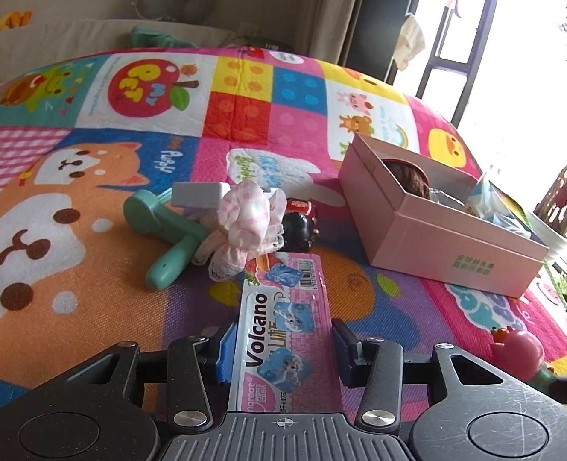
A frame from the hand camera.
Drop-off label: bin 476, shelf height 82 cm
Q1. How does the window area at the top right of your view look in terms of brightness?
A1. Very bright, overexposed

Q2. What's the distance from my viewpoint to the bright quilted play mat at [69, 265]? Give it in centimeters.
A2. 16.4

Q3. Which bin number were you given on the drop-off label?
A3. The label gives bin 476.

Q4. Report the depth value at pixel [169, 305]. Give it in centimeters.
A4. 16.6

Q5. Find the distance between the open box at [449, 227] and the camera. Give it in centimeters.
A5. 23.5

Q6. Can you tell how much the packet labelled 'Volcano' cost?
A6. Can't tell from the photo

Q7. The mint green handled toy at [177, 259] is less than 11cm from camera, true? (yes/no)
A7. no

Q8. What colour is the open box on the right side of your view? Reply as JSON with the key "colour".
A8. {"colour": "pink"}

